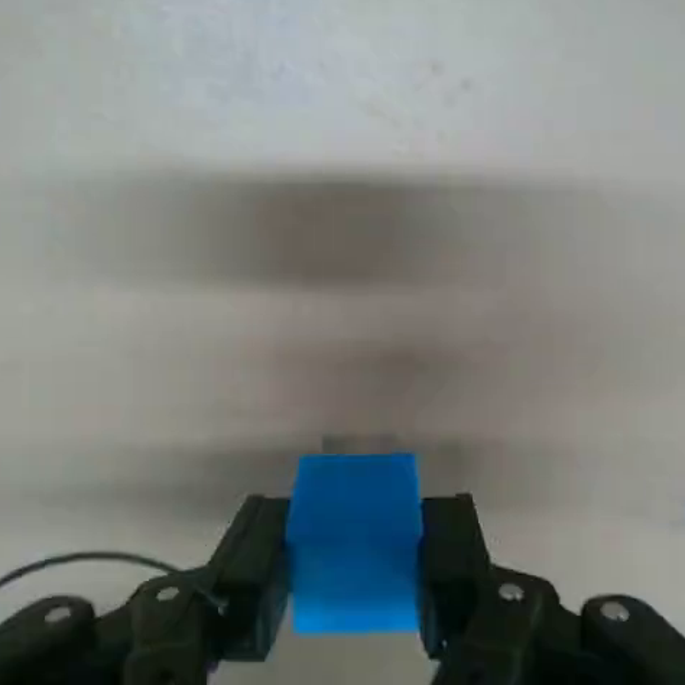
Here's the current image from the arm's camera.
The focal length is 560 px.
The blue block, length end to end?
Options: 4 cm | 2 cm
4 cm
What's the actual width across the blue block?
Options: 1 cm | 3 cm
3 cm
